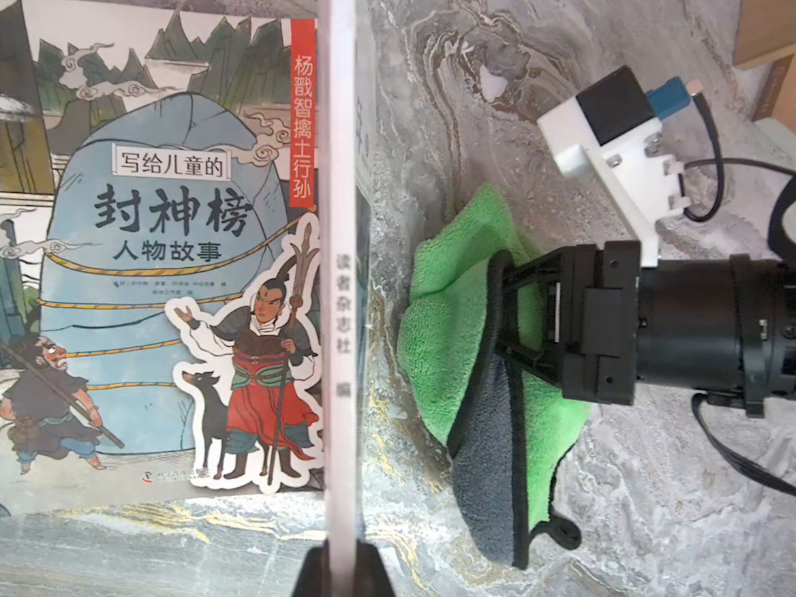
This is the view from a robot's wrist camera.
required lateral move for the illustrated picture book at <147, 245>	Left
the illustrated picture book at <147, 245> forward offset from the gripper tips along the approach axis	17.2 centimeters
